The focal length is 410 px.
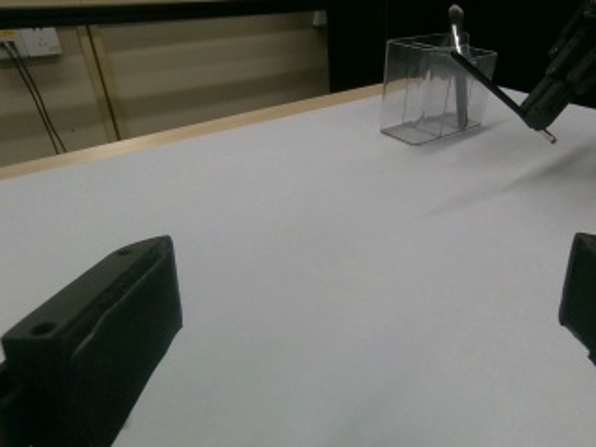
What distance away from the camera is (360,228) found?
303 millimetres

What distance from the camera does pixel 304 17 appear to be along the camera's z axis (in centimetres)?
173.8

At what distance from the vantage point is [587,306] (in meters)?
0.078

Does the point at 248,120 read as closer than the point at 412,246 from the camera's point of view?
No

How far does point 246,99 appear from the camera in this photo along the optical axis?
173.6cm

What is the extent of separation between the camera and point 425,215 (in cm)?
31.7

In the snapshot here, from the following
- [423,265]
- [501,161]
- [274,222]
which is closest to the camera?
[423,265]

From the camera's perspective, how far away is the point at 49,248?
29.0 centimetres

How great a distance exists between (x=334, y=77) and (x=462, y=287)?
1.386m

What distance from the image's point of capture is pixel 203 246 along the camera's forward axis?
288mm

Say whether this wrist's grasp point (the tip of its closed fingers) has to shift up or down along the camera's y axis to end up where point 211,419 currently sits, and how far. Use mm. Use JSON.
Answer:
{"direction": "down", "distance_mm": 79}

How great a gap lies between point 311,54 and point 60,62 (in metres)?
1.006

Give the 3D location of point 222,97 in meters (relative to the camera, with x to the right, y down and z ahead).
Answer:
(-0.301, -0.509, 1.665)

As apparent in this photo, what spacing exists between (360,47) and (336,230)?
1.206 m

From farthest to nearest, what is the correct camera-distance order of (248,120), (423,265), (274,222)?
(248,120)
(274,222)
(423,265)

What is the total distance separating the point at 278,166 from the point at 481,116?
0.876 ft

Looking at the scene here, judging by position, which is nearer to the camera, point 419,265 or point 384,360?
point 384,360

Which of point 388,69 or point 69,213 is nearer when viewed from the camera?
point 69,213

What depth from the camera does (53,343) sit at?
0.191ft

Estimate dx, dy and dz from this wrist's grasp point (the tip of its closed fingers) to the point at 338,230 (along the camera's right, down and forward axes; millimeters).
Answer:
(12, -3, 190)

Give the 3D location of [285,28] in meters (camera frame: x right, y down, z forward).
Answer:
(-0.048, -0.819, 1.706)

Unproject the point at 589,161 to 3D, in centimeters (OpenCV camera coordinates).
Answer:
(30.5, -6.6, 39.8)

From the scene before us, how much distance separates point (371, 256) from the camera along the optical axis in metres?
0.274

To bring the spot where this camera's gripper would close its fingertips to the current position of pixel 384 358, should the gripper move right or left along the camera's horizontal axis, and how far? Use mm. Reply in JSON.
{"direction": "right", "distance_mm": 26}

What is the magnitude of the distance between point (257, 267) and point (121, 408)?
19.5 cm

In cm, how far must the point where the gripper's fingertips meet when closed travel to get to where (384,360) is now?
11.3

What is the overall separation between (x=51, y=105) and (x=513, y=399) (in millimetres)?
1482
